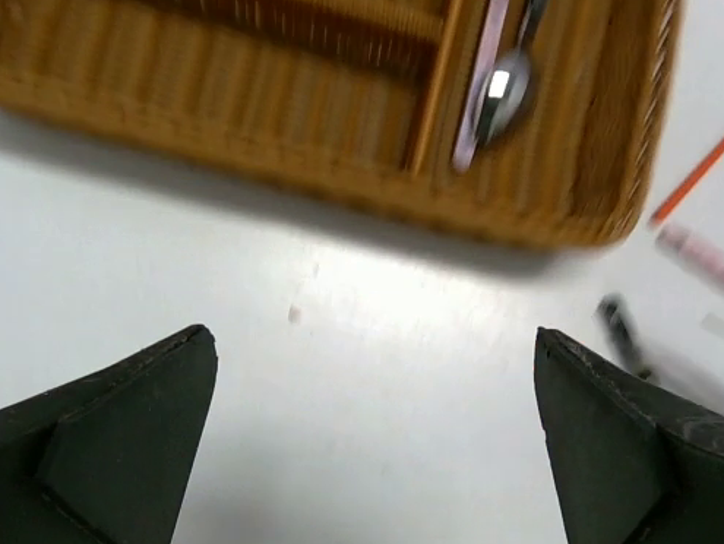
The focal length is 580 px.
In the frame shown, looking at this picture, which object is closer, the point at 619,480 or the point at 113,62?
the point at 619,480

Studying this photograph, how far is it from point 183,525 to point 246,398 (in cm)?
7.6

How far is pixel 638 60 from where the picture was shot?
33.5cm

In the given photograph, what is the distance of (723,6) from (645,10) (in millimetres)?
115

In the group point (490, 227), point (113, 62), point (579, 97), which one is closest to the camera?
point (490, 227)

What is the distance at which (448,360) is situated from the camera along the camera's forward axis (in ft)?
1.139

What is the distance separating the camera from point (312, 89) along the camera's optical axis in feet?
1.179

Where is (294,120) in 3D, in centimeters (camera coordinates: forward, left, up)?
(35.6, 4.1, 9.3)

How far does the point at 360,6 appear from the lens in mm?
314

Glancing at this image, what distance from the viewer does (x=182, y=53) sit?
0.355 m

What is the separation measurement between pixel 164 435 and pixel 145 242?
0.805ft

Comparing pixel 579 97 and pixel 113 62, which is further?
pixel 579 97

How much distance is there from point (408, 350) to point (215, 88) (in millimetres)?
197

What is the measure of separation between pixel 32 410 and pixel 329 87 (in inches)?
11.93

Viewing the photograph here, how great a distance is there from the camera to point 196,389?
5.47 inches

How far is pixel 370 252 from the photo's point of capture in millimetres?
354

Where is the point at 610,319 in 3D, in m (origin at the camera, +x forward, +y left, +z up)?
(0.355, -0.158, -0.030)

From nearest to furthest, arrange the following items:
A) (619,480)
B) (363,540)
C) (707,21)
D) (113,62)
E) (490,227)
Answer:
(619,480) < (490,227) < (363,540) < (113,62) < (707,21)

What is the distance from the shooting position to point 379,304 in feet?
1.146

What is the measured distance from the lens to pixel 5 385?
1.069ft

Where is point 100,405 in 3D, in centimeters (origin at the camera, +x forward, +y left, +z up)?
(9.6, 4.3, -2.2)

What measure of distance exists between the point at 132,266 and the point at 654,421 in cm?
31.5
